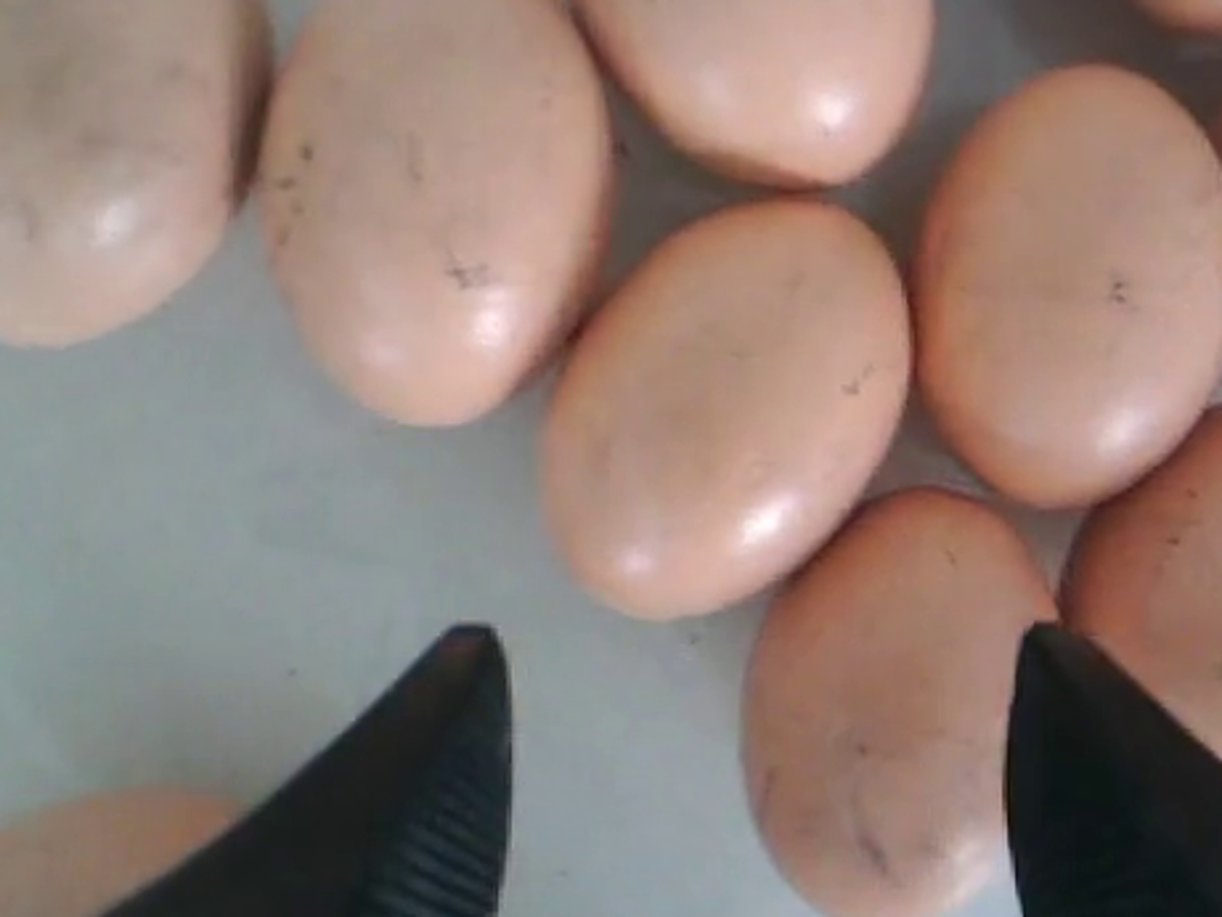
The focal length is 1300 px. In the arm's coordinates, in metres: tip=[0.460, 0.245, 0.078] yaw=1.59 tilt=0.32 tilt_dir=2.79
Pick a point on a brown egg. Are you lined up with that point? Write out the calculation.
Brown egg: pixel (99, 14)
Going straight down, the gripper lands at: (726, 611)
Error right in the picture: about -0.067 m
Error up in the picture: about 0.065 m
Picture right, in the arm's axes = (cos(yaw), sin(yaw)) = (cos(1.59), sin(1.59)) = (-0.019, 1.000)
Picture up, in the arm's axes = (-sin(yaw), cos(yaw)) = (-1.000, -0.019)
Move = error right * picture right + error up * picture up = -0.067 * (-0.019, 1.000) + 0.065 * (-1.000, -0.019) = (-0.064, -0.068) m
Goal = tip + move = (0.460, 0.245) + (-0.064, -0.068) = (0.396, 0.177) m
Distance to move = sqrt((-0.064)^2 + (-0.068)^2) = 0.093 m
Lined up (within 0.02 m)? 0.093 >= 0.02, so no
